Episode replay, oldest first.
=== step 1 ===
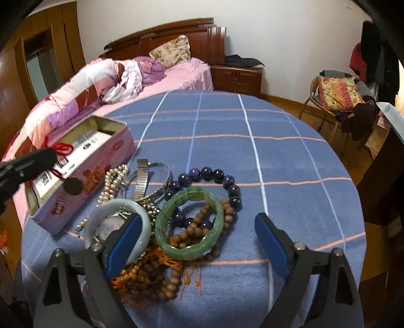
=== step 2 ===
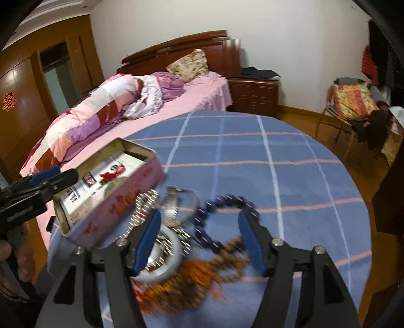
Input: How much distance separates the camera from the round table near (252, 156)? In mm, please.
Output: Roughly 255 mm.
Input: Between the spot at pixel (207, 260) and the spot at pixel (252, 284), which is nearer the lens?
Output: The spot at pixel (252, 284).
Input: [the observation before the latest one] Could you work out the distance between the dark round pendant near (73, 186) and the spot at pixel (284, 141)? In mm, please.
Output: Roughly 308 mm.
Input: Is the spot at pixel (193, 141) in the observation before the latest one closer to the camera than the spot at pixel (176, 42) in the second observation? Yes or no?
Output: Yes.
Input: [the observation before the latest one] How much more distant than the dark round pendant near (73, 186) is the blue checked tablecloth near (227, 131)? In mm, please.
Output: Roughly 92 mm.
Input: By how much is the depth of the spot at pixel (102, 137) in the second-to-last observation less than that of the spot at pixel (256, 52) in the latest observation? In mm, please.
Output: 1054 mm.
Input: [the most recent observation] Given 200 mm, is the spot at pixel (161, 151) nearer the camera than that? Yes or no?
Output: No.
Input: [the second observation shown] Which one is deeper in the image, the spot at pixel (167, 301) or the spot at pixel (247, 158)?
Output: The spot at pixel (247, 158).
